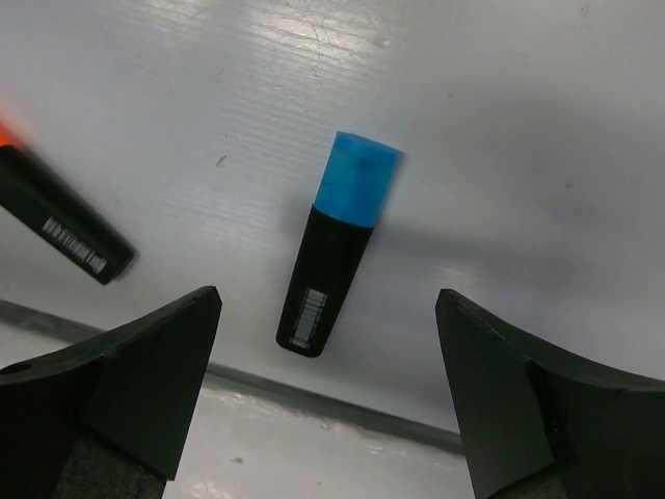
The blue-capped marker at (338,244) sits 17 cm from the camera.
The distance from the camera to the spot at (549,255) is 17 cm.
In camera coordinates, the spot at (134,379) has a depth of 9 cm.
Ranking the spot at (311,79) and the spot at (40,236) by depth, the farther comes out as the spot at (40,236).
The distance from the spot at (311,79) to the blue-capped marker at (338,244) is 7 cm.
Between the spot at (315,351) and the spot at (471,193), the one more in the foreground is the spot at (471,193).
